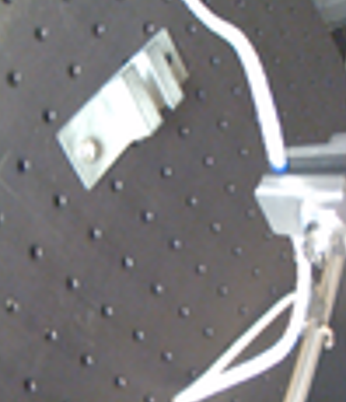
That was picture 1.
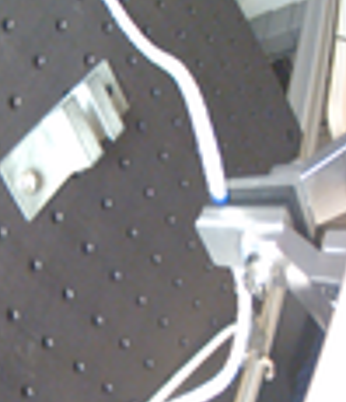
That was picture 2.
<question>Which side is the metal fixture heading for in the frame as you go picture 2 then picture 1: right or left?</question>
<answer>right</answer>
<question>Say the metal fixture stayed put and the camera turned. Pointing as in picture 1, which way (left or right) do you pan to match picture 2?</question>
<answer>right</answer>
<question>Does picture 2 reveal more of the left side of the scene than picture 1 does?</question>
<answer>no</answer>
